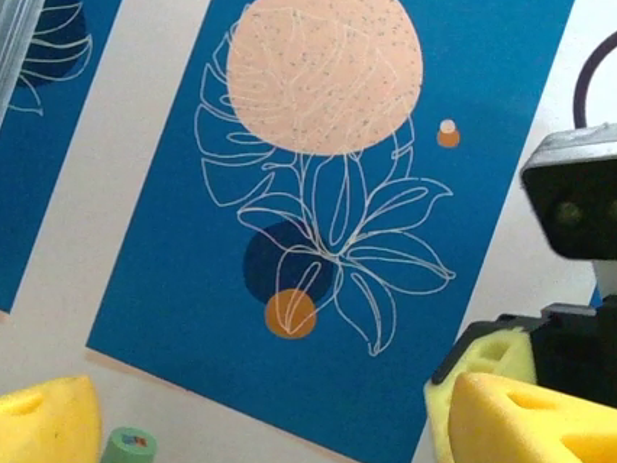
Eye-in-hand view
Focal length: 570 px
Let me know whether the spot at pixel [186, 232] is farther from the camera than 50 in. nope
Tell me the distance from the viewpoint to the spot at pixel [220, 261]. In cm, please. 69.6 cm
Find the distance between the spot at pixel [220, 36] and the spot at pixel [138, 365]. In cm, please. 42.2 cm
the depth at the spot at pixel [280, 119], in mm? 690 mm
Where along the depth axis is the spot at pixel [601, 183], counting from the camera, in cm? 18.1 cm
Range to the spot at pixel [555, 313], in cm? 23.3 cm
